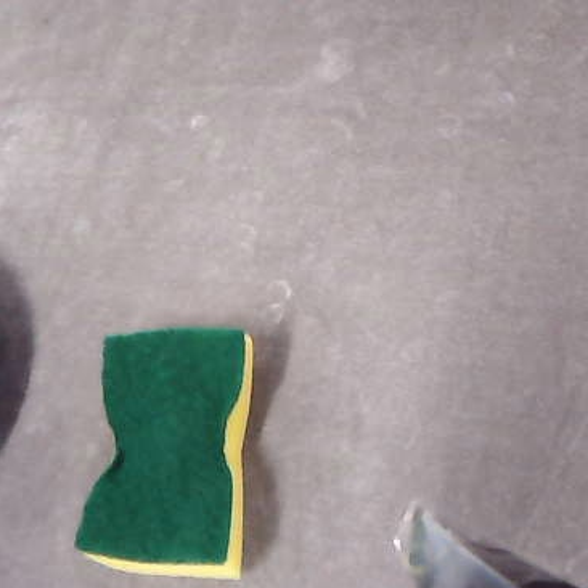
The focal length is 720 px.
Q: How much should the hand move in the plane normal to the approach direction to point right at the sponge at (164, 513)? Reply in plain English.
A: The sideways and vertical offset from the gripper's axis to the sponge at (164, 513) is 1.0 cm left and 8.2 cm down.
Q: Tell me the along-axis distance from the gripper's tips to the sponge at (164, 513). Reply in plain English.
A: The gripper's remaining advance to be level with the sponge at (164, 513) is 13.8 cm.
